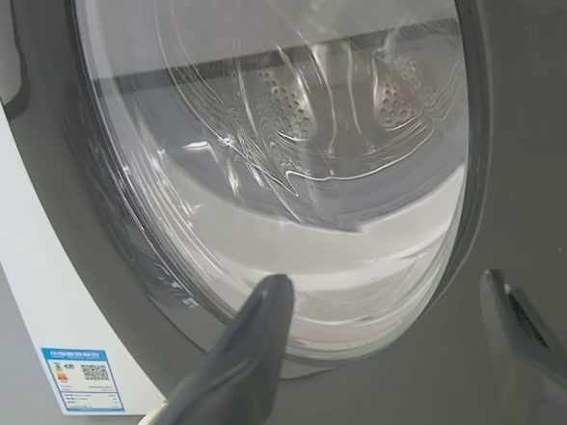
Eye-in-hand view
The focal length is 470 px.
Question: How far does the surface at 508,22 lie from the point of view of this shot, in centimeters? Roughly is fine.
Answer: 11 cm.

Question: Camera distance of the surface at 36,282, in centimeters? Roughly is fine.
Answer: 52 cm.

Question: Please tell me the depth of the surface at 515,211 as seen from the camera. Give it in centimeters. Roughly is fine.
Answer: 13 cm.

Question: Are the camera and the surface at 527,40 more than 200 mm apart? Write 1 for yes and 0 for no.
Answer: 0

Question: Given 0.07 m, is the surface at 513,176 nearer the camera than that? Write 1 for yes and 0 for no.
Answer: 0

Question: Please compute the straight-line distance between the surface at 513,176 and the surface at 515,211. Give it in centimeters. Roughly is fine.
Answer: 1 cm.

